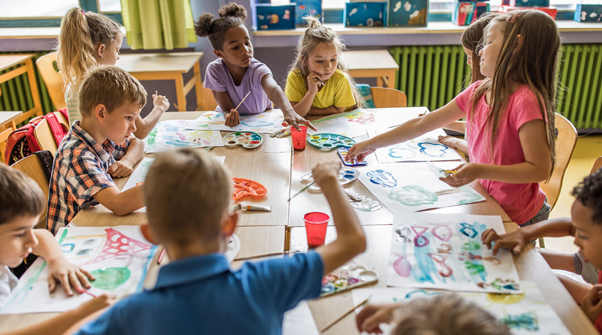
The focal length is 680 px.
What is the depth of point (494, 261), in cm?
167.4
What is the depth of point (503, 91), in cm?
198.6
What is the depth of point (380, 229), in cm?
181.6
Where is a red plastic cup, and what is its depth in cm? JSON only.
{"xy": [316, 228], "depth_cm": 171.4}
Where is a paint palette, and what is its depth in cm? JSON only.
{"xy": [347, 279], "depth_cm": 161.3}
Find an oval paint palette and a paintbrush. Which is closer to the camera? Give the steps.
Oval paint palette: at (341, 177), depth ≈ 211.8 cm
Paintbrush: at (268, 255), depth ≈ 171.3 cm
Comparison: 171.3 < 211.8
Closer to the camera: paintbrush
